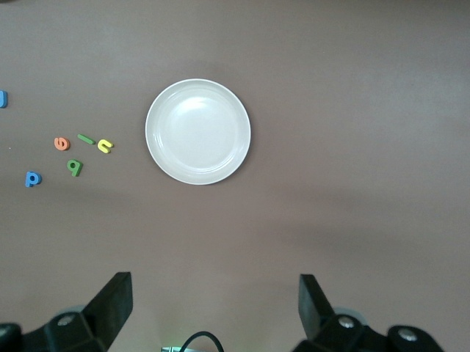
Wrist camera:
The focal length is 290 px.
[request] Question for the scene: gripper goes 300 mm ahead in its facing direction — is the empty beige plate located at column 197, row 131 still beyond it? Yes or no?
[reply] yes
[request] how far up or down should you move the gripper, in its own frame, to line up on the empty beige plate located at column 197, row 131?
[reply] up by 102 mm
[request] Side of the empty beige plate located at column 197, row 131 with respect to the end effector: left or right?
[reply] left
